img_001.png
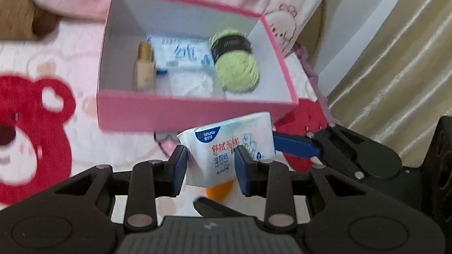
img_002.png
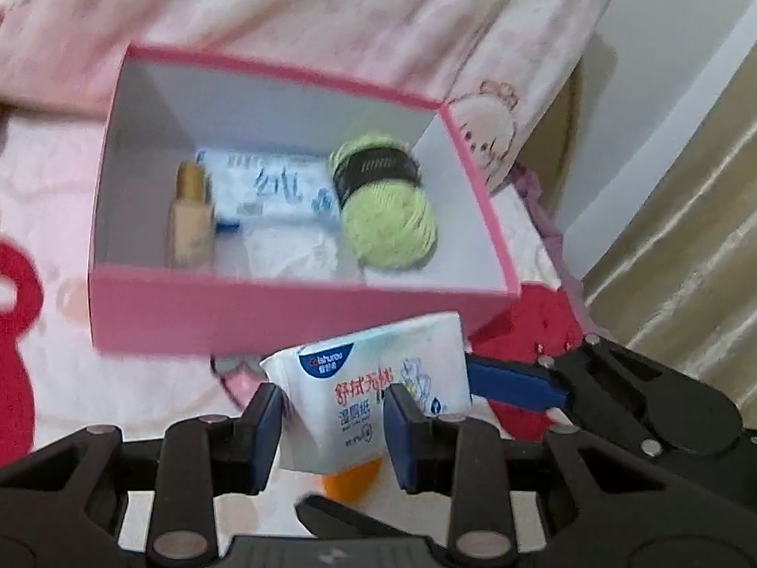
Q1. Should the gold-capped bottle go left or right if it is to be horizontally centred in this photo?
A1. Right.

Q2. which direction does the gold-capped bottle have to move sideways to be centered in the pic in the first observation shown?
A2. Right.

